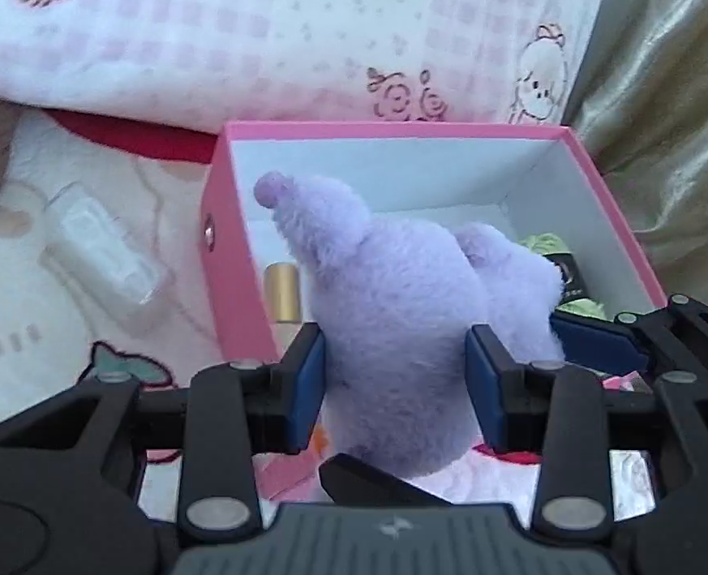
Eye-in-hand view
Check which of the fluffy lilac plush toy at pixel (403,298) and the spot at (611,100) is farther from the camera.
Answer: The spot at (611,100).
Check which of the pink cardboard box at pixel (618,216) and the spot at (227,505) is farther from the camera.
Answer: The pink cardboard box at pixel (618,216).
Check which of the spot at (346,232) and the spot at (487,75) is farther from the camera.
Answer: The spot at (487,75).
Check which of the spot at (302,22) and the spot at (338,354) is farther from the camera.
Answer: The spot at (302,22).
